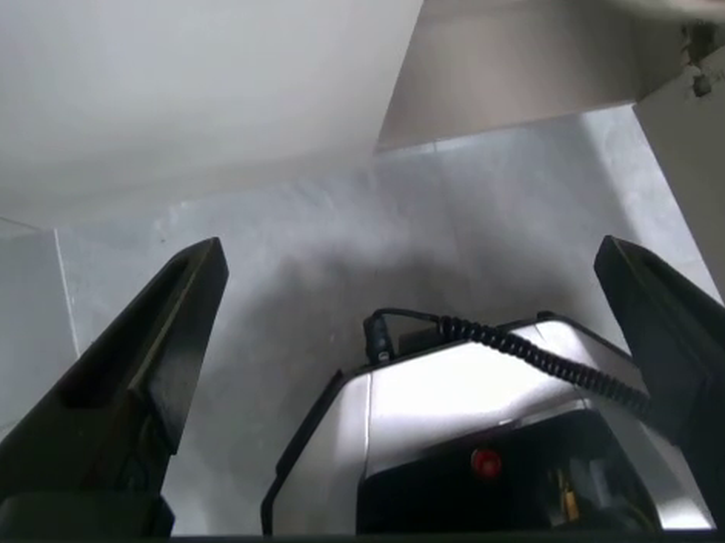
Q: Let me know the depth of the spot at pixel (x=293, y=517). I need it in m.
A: 0.489 m
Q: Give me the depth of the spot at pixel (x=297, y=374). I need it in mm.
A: 712 mm
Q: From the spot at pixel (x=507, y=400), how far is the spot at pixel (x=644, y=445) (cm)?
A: 14.4 cm
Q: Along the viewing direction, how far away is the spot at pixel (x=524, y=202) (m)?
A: 0.740 m
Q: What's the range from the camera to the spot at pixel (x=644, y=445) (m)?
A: 0.491 m
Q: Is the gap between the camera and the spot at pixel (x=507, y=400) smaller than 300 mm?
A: nope
